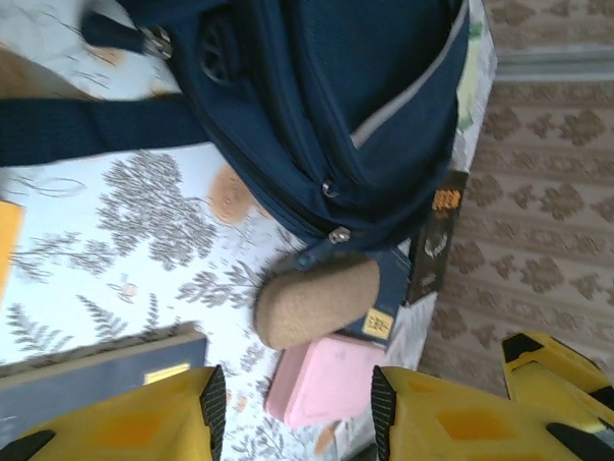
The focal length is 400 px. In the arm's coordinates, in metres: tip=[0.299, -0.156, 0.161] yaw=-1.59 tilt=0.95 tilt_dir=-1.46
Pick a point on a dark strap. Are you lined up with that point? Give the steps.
Dark strap: at (66, 128)
Where the gripper would land if it went straight down: (32, 255)
Error right in the picture: about 0.021 m
Error up in the picture: about 0.054 m
Picture right, in the arm's axes = (cos(yaw), sin(yaw)) = (cos(-1.59), sin(-1.59)) = (-0.019, -1.000)
Picture up, in the arm's axes = (-sin(yaw), cos(yaw)) = (1.000, -0.019)
Move = error right * picture right + error up * picture up = 0.021 * (-0.019, -1.000) + 0.054 * (1.000, -0.019) = (0.054, -0.022) m
Goal = tip + move = (0.299, -0.156) + (0.054, -0.022) = (0.353, -0.178) m
Length of the move = sqrt(0.054^2 + (-0.022)^2) = 0.058 m
Lined up (within 0.02 m)? 0.058 >= 0.02, so no
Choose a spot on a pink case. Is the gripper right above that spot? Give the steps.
Pink case: at (329, 386)
Where the gripper would land if it went straight down: (32, 255)
Error right in the picture: about 0.214 m
Error up in the picture: about -0.206 m
Picture right, in the arm's axes = (cos(yaw), sin(yaw)) = (cos(-1.59), sin(-1.59)) = (-0.019, -1.000)
Picture up, in the arm's axes = (-sin(yaw), cos(yaw)) = (1.000, -0.019)
Move = error right * picture right + error up * picture up = 0.214 * (-0.019, -1.000) + (-0.206) * (1.000, -0.019) = (-0.210, -0.210) m
Goal = tip + move = (0.299, -0.156) + (-0.210, -0.210) = (0.089, -0.366) m
Length of the move = sqrt((-0.210)^2 + (-0.210)^2) = 0.297 m
Lined up (within 0.02 m)? 0.297 >= 0.02, so no
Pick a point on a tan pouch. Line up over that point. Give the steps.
Tan pouch: at (318, 301)
Where the gripper would land if it went straight down: (32, 255)
Error right in the picture: about 0.183 m
Error up in the picture: about -0.096 m
Picture right, in the arm's axes = (cos(yaw), sin(yaw)) = (cos(-1.59), sin(-1.59)) = (-0.019, -1.000)
Picture up, in the arm's axes = (-sin(yaw), cos(yaw)) = (1.000, -0.019)
Move = error right * picture right + error up * picture up = 0.183 * (-0.019, -1.000) + (-0.096) * (1.000, -0.019) = (-0.099, -0.181) m
Goal = tip + move = (0.299, -0.156) + (-0.099, -0.181) = (0.200, -0.337) m
Length of the move = sqrt((-0.099)^2 + (-0.181)^2) = 0.206 m
Lined up to begin with (within 0.02 m)? 0.206 >= 0.02, so no
